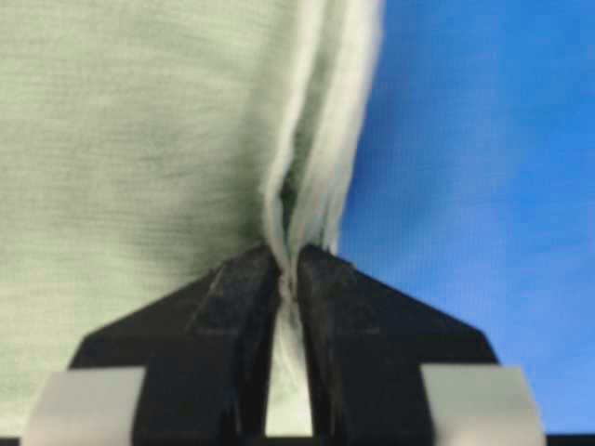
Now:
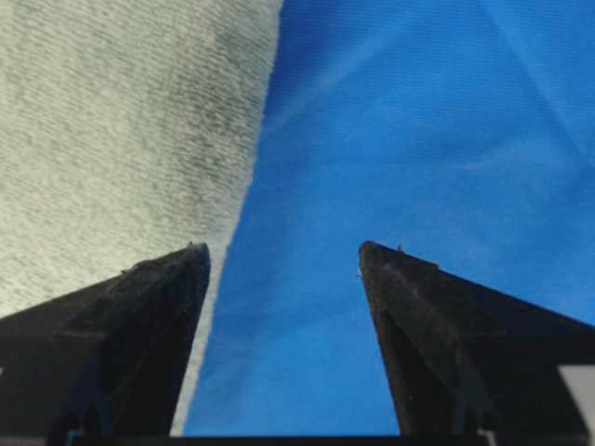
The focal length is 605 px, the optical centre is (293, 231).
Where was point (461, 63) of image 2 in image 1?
out of view
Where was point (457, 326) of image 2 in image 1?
on the gripper
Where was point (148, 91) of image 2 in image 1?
out of view
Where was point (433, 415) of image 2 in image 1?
on the gripper
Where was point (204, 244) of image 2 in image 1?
on the gripper
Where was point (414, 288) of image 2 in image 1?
on the gripper
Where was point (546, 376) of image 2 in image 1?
on the gripper
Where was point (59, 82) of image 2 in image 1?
out of view
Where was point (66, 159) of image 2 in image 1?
out of view
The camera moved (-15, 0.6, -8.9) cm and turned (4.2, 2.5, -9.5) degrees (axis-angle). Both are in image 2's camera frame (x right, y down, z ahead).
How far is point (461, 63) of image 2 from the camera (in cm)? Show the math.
Same point in image 1: out of view, so can't triangulate
Estimated depth ≈ 25.5 cm
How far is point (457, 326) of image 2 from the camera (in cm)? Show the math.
Same point in image 1: it moves with the camera, so can't triangulate
Estimated depth ≈ 9.4 cm
